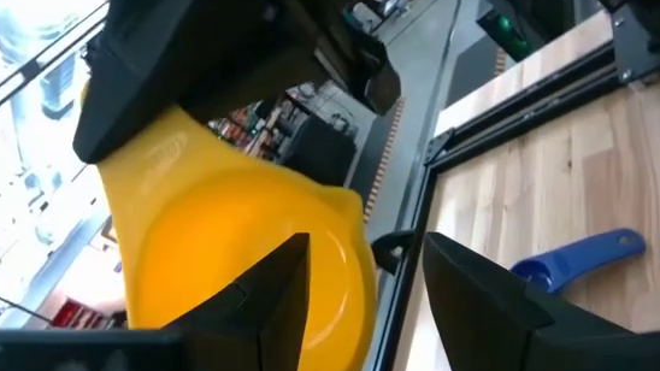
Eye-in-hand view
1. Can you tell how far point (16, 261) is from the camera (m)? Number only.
3.573
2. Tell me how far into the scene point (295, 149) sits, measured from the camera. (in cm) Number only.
355.6
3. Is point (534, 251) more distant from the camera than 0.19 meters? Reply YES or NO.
YES
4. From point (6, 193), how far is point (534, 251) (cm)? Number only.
462.3
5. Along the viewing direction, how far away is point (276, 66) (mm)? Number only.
125
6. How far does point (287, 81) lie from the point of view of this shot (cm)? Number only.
13.2
